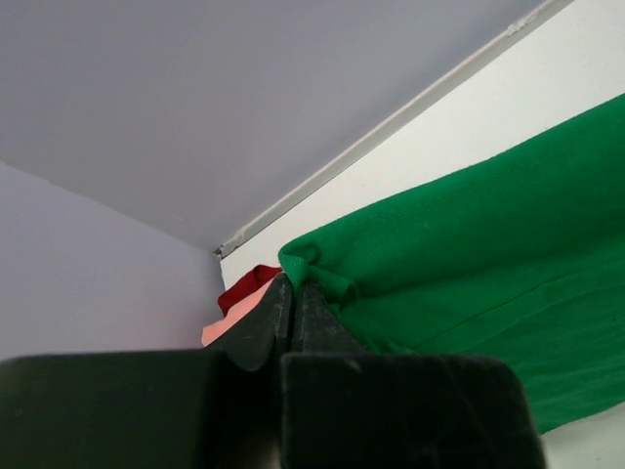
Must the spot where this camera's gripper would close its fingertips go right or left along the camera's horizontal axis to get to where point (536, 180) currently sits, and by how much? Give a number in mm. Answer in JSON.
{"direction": "right", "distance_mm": 88}

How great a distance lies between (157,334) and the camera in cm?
52.8

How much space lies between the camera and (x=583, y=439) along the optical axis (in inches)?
13.20

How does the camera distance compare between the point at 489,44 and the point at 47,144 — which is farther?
the point at 489,44

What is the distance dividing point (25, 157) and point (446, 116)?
56.2 cm

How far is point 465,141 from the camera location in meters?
0.51

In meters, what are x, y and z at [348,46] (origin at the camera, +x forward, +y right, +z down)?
(0.494, 0.043, -0.252)

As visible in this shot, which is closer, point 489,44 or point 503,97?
point 503,97

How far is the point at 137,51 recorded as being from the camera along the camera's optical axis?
0.42 meters

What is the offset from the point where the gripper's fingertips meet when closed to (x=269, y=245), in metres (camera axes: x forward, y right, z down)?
(0.497, -0.072, -0.007)

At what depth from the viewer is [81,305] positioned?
0.46 metres

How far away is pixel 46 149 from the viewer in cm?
47.7

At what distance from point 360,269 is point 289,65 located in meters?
0.42

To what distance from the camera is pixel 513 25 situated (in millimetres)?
536

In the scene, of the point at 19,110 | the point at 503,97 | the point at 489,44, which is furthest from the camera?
the point at 489,44

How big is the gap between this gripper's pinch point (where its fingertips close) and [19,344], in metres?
0.39

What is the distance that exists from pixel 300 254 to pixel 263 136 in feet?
1.51

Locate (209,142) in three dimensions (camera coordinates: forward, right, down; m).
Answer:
(0.546, -0.151, -0.140)

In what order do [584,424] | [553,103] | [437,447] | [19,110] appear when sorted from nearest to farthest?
[437,447]
[584,424]
[19,110]
[553,103]

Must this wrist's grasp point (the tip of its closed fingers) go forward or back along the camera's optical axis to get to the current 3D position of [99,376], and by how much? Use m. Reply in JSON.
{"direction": "back", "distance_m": 0.117}

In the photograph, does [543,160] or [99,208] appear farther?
[99,208]

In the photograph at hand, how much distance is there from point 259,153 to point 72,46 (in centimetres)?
26.6

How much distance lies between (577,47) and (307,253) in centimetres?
53.1

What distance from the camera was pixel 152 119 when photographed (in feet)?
1.61

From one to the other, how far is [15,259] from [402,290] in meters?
0.46

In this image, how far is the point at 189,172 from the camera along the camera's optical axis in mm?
578

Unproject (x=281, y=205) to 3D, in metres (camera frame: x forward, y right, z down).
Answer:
(0.673, -0.059, -0.060)
